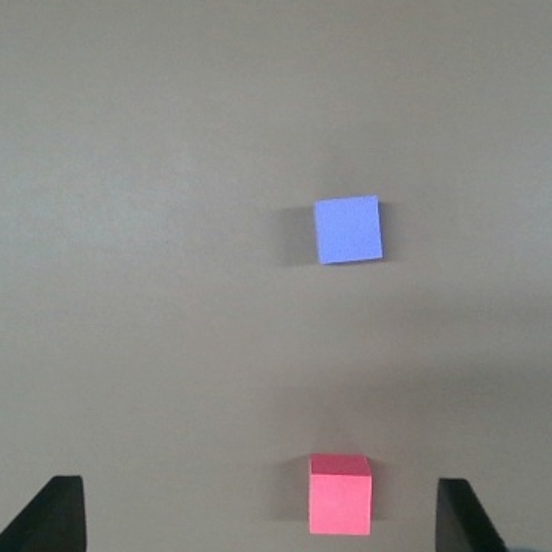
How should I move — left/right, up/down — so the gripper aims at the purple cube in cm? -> right: 6.1 centimeters, then up: 8.0 centimeters
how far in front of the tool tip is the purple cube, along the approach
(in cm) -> about 42.3 centimeters
